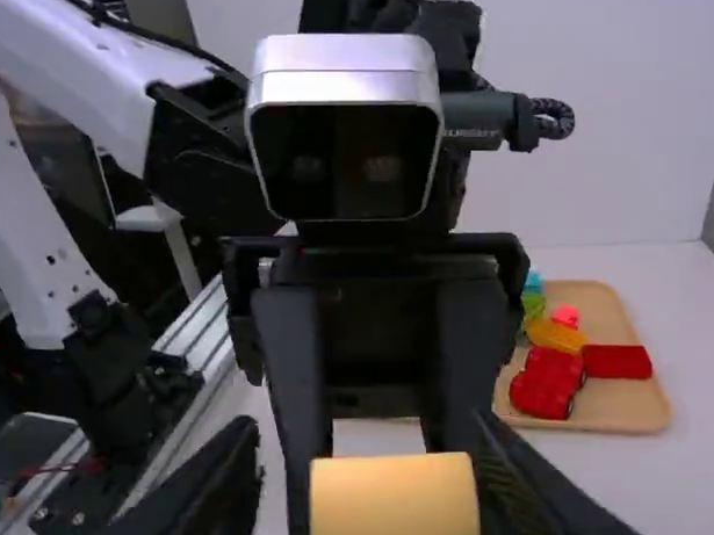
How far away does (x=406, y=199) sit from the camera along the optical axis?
0.120 metres

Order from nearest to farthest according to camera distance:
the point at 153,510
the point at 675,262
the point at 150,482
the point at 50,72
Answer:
the point at 153,510, the point at 50,72, the point at 150,482, the point at 675,262

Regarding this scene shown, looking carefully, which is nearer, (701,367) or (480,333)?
(480,333)

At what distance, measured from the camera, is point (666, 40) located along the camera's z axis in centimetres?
60.5

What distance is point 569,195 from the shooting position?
734 millimetres

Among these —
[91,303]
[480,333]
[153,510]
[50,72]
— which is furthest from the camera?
[91,303]

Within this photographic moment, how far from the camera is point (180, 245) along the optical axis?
4.125ft

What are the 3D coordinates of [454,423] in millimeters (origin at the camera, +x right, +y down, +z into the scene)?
(24, 39, 113)

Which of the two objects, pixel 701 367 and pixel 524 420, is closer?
pixel 524 420

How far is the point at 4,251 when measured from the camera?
33.1 centimetres

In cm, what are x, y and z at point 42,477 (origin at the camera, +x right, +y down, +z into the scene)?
(-31.2, 20.9, 45.0)

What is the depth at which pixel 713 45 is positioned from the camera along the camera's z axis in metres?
0.596

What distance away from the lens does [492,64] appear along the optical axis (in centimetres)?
66.6

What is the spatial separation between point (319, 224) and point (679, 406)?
490 mm

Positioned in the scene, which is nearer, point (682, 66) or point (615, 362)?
point (615, 362)

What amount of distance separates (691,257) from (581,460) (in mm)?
447

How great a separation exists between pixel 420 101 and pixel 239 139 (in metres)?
0.139

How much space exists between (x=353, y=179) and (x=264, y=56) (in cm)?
3.4

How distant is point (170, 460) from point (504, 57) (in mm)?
680

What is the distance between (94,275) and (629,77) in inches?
28.09

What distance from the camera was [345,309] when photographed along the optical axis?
0.143m

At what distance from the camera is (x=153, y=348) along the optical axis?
2.047 feet

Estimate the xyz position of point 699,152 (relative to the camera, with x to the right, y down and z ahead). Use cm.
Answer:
(50.6, -17.0, 66.1)
